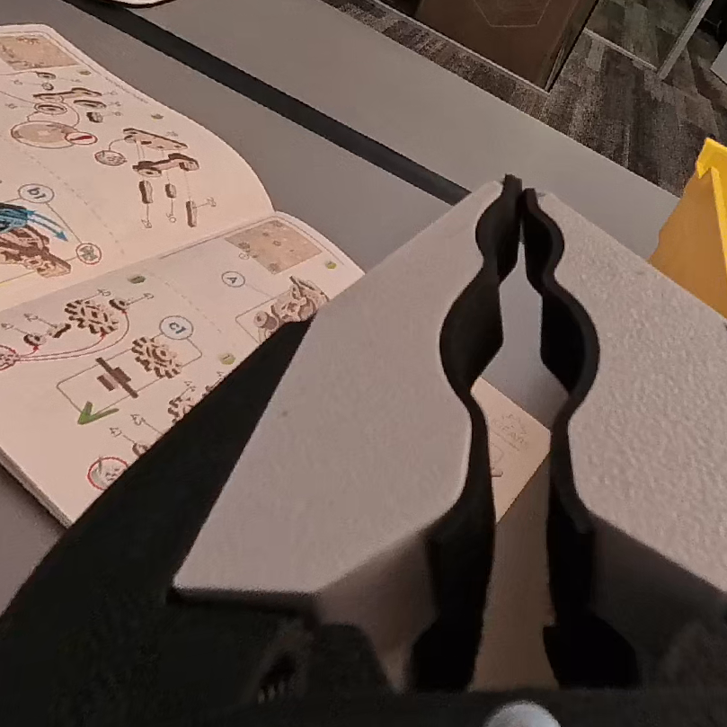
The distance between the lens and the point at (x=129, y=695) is 7cm.
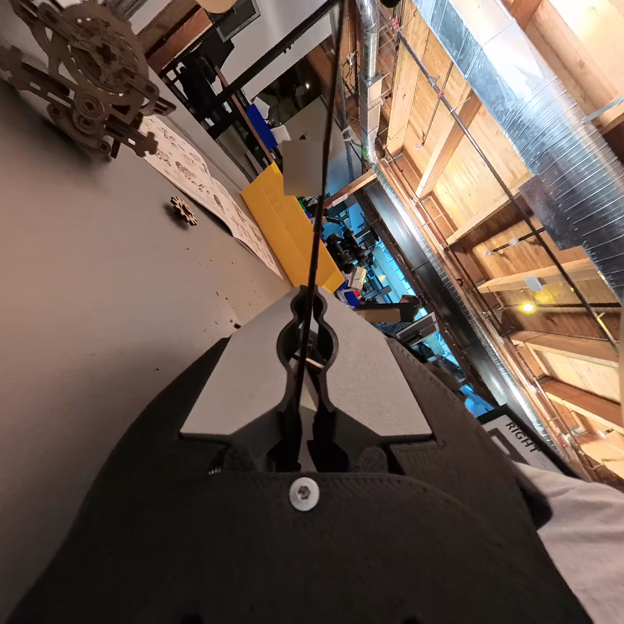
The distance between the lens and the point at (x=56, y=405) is 9cm.
